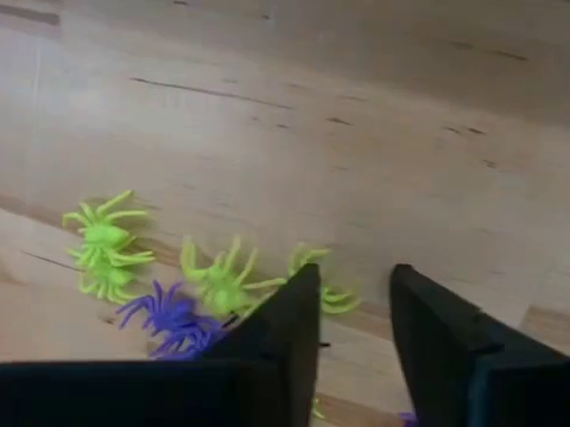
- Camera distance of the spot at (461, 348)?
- The distance from the camera to the spot at (461, 348) is 0.060m.
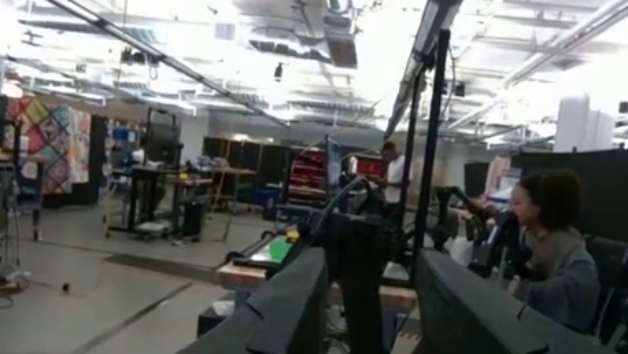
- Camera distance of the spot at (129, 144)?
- The distance from the camera to the spot at (129, 144) is 6.019m.
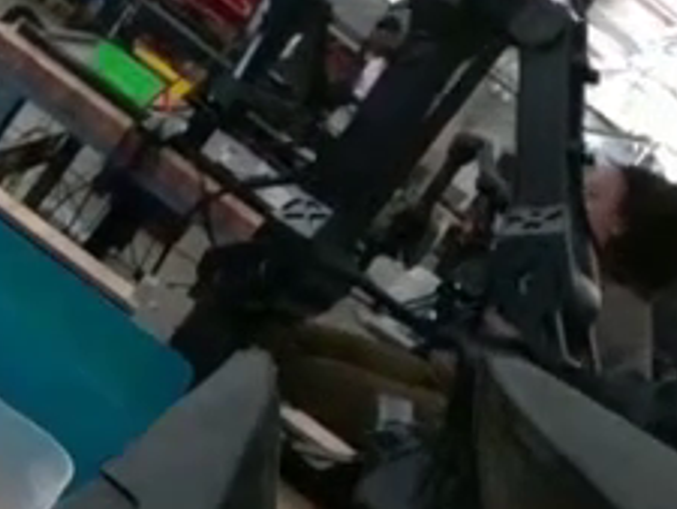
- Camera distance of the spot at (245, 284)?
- The distance from the camera to the spot at (245, 284) is 0.740m.
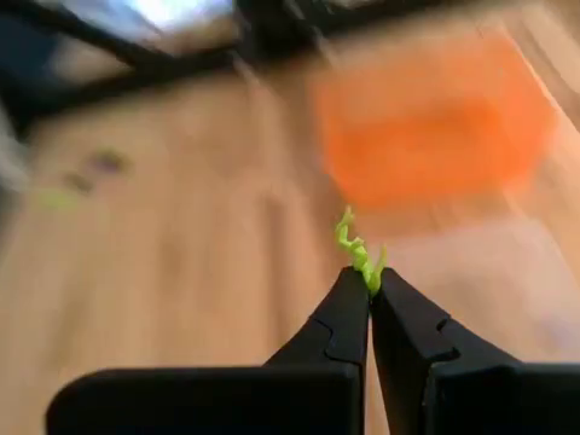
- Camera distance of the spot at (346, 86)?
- The distance from the camera to the spot at (346, 86) is 0.436m.
